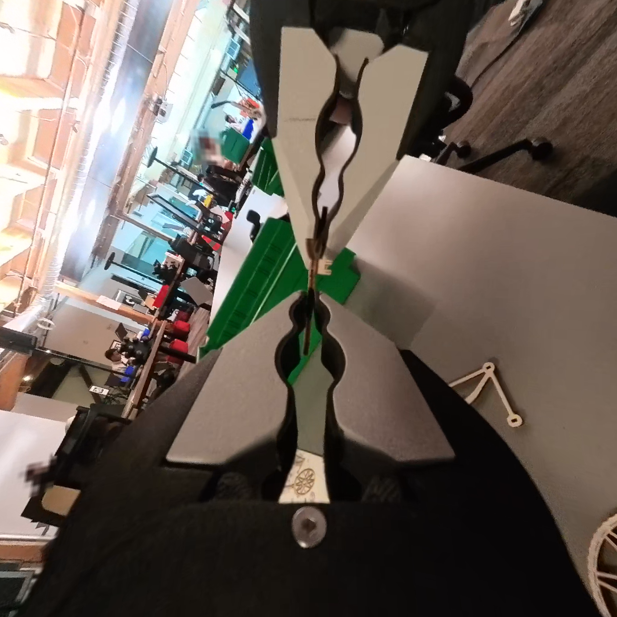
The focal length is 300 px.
> Which of these is closer to the viewer: point (69, 140) or point (256, 202)?
point (256, 202)
> Can you tell how much farther the camera is from point (509, 59) than from point (342, 230), in feet? Digits only.
4
> Please tell me whether point (351, 161) or point (53, 108) is farther from the camera.
point (53, 108)
> What's the straight distance from point (69, 140) over to point (403, 473), in feet? Digits only.
22
> Distance from camera to point (403, 473): does it exceed 0.1 ft? Reply YES or NO.
YES
